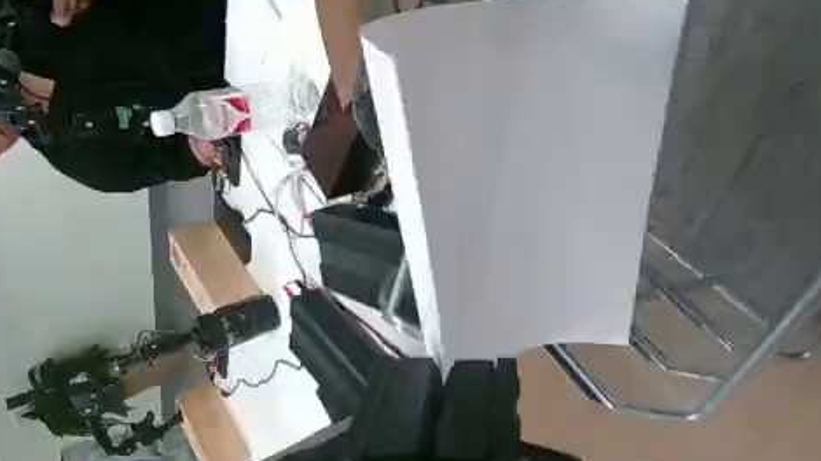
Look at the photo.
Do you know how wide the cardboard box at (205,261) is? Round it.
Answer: Roughly 13 cm.
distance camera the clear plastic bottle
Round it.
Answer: Roughly 90 cm.
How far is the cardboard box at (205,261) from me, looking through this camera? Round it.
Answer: Roughly 137 cm.
